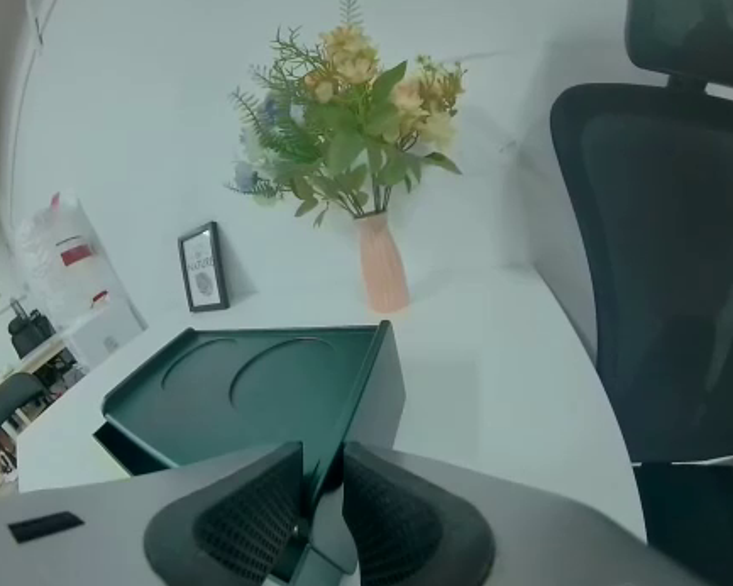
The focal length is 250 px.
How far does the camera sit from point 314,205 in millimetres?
302

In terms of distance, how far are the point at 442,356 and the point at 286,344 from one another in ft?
0.51

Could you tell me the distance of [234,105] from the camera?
0.38 meters

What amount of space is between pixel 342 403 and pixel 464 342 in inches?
7.00

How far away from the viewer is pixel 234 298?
57.7 cm

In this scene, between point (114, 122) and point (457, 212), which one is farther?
point (114, 122)

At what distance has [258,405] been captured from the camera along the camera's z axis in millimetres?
133

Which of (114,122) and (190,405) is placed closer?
(190,405)

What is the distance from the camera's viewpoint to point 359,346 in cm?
16.1

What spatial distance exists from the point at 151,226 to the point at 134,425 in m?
0.71

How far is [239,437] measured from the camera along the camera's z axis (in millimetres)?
117

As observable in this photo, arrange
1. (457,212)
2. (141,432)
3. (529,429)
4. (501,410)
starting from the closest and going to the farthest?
(141,432), (529,429), (501,410), (457,212)

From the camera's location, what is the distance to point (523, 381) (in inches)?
7.86

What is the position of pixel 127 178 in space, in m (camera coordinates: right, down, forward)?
(-0.670, -0.356, 0.521)

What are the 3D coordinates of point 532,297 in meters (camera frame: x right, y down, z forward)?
(0.211, 0.002, 0.307)

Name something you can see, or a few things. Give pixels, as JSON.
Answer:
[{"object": "black office chair", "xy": [693, 278]}, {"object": "drawer", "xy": [317, 549]}]

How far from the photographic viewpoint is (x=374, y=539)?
0.230ft

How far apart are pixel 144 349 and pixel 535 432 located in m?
0.69
